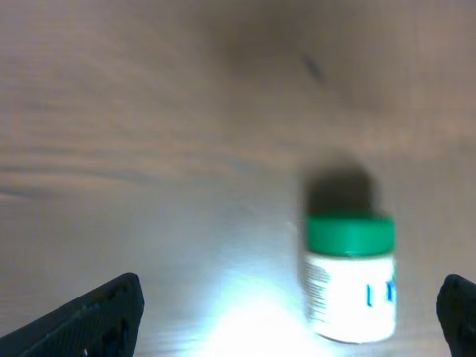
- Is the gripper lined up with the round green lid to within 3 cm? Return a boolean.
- False
